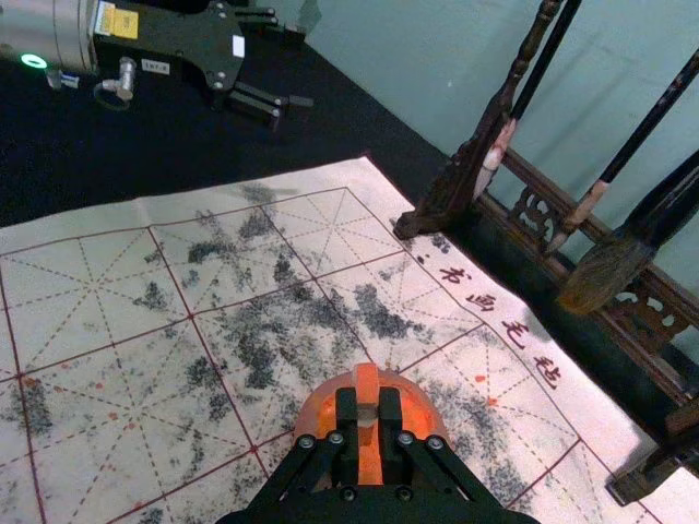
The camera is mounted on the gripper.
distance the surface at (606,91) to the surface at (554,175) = 8.6 cm
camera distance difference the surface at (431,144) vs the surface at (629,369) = 20.7 cm
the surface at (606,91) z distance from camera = 37.8 cm
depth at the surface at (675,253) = 36.2 cm
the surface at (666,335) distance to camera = 26.7 cm
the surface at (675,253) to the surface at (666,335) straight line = 13.4 cm
